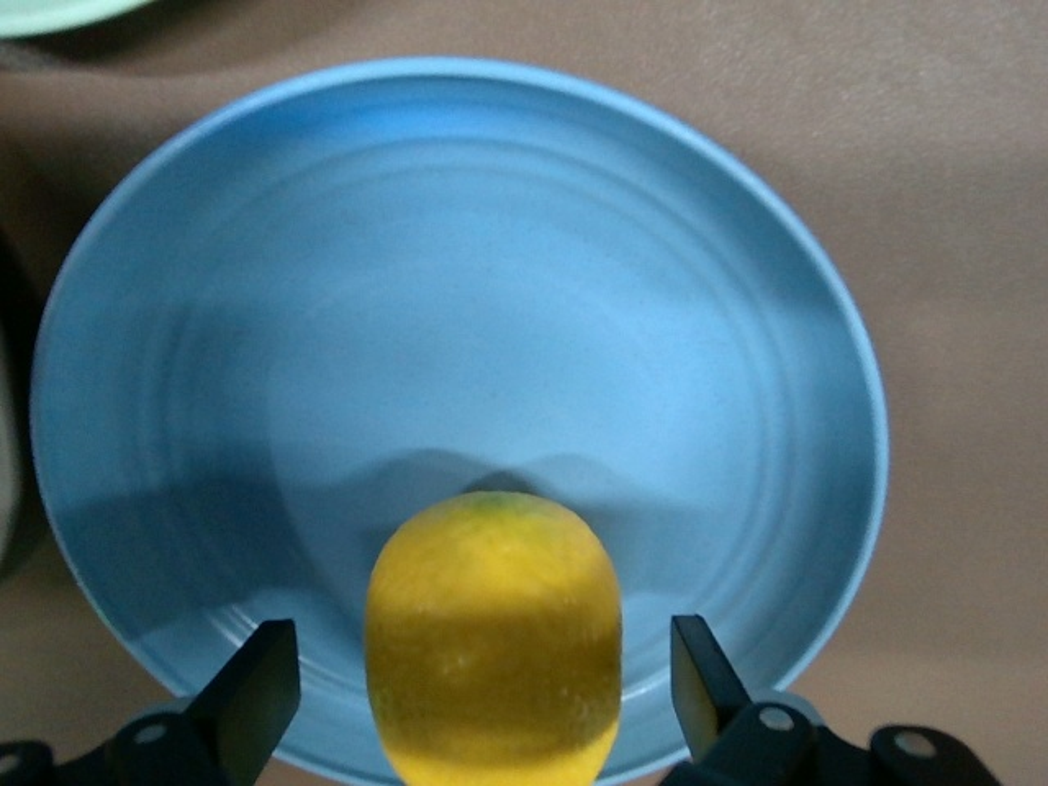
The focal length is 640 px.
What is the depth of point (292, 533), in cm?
17.6
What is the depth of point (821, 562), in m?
0.156
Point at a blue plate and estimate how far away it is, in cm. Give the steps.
Pixel: (402, 285)
Opposite edges: (33, 424), (884, 418)
Size in pixels = √((884 − 33)² + (424 − 418)²) = 851 px
True size ≈ 18.5 cm
Distance from the camera = focal length × true size / size in pixels = 640 × 18.5 / 851 = 13.9 cm
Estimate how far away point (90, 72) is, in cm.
13.4
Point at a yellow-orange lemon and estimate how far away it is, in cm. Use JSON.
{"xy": [493, 626], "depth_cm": 12.3}
